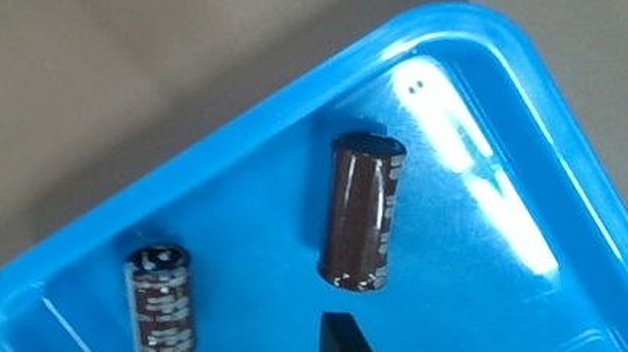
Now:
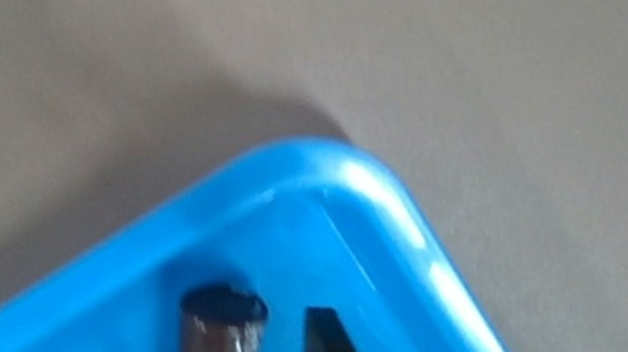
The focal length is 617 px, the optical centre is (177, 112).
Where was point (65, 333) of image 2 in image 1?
[231, 174]
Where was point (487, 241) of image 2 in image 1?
[588, 96]
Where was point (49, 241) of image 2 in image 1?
[220, 99]
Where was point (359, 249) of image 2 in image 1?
[479, 101]
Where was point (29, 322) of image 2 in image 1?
[220, 152]
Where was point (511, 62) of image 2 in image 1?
out of view
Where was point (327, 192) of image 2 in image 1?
[462, 47]
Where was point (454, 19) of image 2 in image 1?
out of view
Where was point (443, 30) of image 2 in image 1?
out of view
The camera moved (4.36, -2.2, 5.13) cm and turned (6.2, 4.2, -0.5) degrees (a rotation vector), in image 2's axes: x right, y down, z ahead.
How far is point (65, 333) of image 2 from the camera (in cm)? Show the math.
Match in image 1: (231, 174)
Lens distortion: small
With the camera's turn undone = (231, 174) rotated by (-6.2, -4.2, 0.5) degrees = (185, 242)
Parallax in x = 185 - 65 = 120 px
Pixels from centre = 185 - 177 = 8 px
Depth = (focal length * move right - pixels from centre * move ahead) / parallax = (617 * 4.36 - 8 * 5.13) / 120 = (2690.12 - 41.04) / 120 = 2649.08 / 120 = 22.1 cm
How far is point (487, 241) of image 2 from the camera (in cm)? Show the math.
Match in image 1: (588, 96)
Lens distortion: small
With the camera's turn undone = (588, 96) rotated by (-6.2, -4.2, 0.5) degrees = (527, 165)
Parallax in y = 165 - 241 = -76 px
Pixels from centre = 165 - 112 = 53 px
Depth = (focal length * move down - pixels from centre * move ahead) / parallax = (617 * (-2.2) - 53 * 5.13) / (-76) = (-1357.4 - 271.89) / (-76) = -1629.29 / (-76) = 21.4 cm
